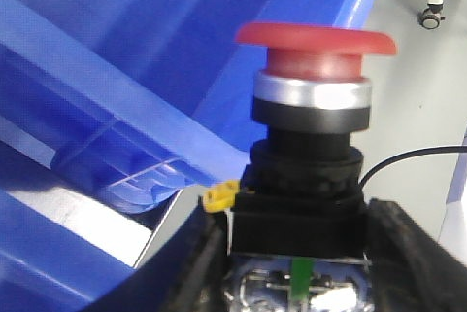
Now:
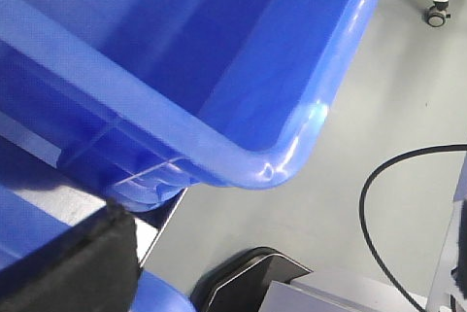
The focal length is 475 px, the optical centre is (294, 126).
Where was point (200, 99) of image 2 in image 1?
[195, 101]
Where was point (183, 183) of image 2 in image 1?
[178, 184]
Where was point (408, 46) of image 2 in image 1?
[402, 48]
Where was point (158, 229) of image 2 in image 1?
[152, 231]
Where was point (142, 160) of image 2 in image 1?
[137, 161]
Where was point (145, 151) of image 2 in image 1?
[140, 152]
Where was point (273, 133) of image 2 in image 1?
hidden
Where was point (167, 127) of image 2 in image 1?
[163, 129]
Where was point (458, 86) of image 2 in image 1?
[452, 87]
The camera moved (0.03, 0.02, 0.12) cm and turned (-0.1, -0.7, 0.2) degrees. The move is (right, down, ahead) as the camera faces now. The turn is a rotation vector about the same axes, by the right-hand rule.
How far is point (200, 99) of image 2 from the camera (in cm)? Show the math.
In image 1: (195, 101)
Lens distortion: small
With the camera's turn undone = (195, 101) rotated by (0.1, 0.7, -0.2) degrees = (201, 101)
Parallax in y = 101 - 99 = 2 px, too small to triangulate
Estimated depth ≈ 33.9 cm
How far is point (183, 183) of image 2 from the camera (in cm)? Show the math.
In image 1: (178, 184)
Lens distortion: small
With the camera's turn undone = (178, 184) rotated by (0.1, 0.7, -0.2) degrees = (184, 183)
Parallax in x = 184 - 183 = 1 px, too small to triangulate
Estimated depth ≈ 23.2 cm
